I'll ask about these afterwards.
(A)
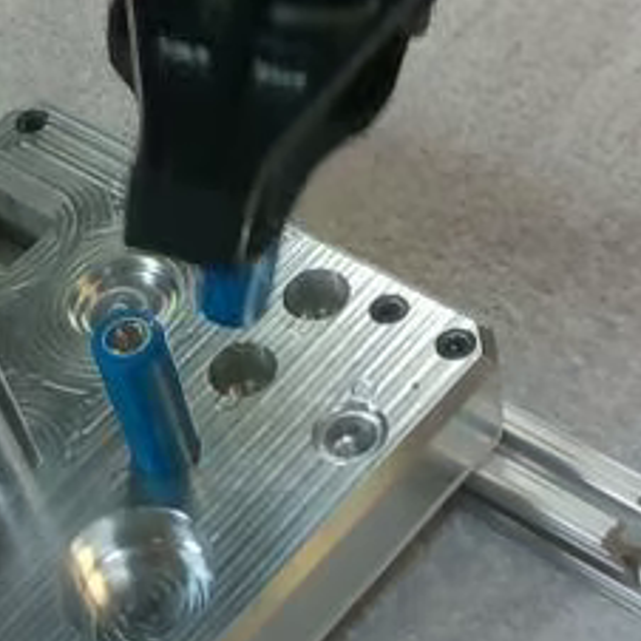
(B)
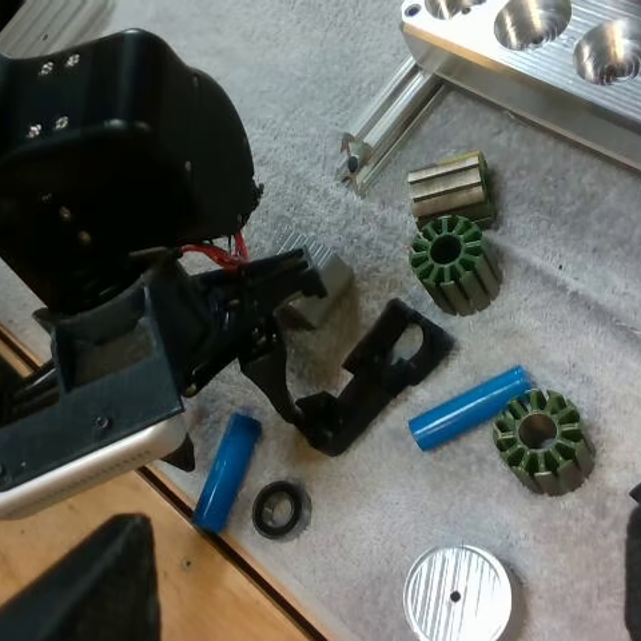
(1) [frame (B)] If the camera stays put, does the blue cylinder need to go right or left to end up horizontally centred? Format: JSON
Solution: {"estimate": "left"}
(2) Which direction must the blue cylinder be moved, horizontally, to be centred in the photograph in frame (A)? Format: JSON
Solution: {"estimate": "right"}
